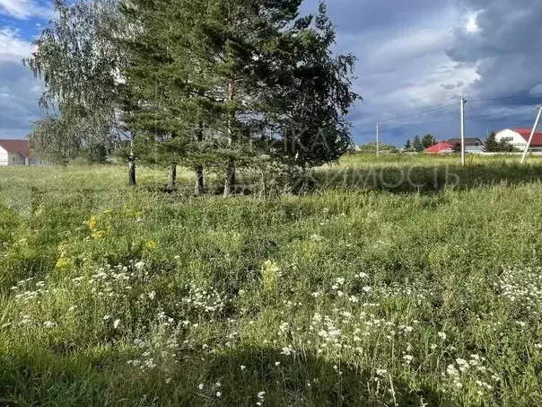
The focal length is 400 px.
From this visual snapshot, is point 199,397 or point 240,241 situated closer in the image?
point 199,397

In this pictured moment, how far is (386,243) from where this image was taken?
7.15 metres

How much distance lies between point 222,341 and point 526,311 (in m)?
3.41

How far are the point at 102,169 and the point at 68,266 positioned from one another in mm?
17589

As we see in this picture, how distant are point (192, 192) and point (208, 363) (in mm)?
12018

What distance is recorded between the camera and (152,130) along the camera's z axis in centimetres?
1590

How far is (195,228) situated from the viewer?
8276mm

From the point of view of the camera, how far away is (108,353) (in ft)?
11.4

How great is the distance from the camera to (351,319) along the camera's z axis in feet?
14.1

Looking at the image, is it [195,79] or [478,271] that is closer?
[478,271]

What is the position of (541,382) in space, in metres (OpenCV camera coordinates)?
(2.06, 1.35, 3.54)

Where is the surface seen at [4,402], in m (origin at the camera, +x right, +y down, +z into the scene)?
(-1.82, 1.34, 2.76)

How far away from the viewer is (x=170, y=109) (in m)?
14.1

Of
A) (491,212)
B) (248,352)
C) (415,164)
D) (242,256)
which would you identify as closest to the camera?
(248,352)

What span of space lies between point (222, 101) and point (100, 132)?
8.79 meters

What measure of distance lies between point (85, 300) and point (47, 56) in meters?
18.6

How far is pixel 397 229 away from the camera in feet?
27.0

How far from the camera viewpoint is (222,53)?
1227 centimetres

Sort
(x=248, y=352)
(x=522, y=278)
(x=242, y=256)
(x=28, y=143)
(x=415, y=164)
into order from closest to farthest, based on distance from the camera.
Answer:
(x=248, y=352), (x=522, y=278), (x=242, y=256), (x=28, y=143), (x=415, y=164)

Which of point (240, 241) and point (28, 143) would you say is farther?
point (28, 143)

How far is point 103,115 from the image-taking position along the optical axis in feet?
60.6

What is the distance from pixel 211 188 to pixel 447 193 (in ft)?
27.8

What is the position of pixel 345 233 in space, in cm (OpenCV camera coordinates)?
(140, 53, 818)
